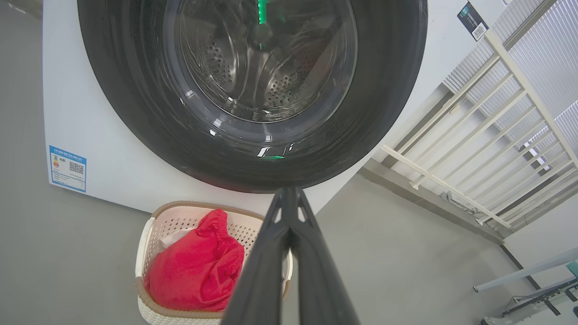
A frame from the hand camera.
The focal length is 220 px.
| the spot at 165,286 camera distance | 399mm. |
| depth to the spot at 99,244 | 434mm. |
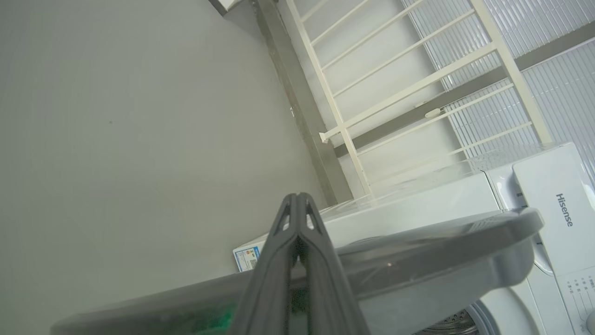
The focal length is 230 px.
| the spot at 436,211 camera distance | 427mm. |
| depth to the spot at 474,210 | 394mm. |
